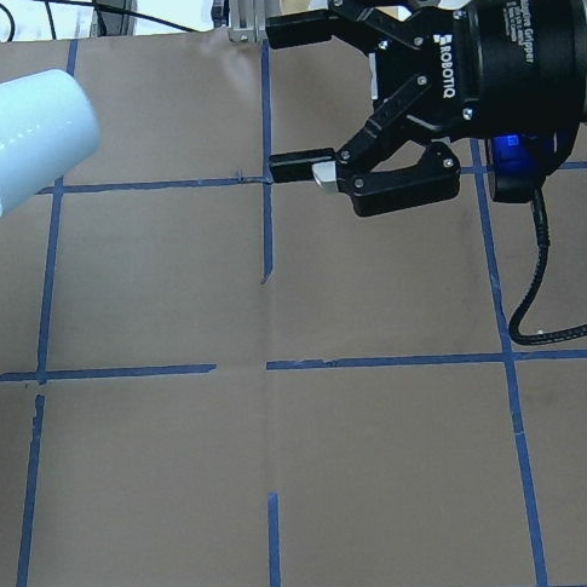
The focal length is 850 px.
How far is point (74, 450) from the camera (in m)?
0.857
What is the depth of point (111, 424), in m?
0.866
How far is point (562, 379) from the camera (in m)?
0.864
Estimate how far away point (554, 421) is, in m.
0.840
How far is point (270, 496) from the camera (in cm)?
82.7
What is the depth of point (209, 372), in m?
0.884
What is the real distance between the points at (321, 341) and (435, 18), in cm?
45.0
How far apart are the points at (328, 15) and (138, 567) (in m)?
0.520
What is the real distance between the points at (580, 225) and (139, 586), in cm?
61.1
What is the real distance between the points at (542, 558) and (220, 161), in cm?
56.1
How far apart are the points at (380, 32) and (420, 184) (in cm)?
9.5
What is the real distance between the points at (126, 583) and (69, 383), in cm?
22.2
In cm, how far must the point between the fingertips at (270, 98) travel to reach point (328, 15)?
5.9
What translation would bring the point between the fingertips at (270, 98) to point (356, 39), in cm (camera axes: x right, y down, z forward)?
5.1, -3.8, 0.7
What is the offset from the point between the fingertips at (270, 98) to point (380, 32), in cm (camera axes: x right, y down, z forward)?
6.2, -3.0, -2.1
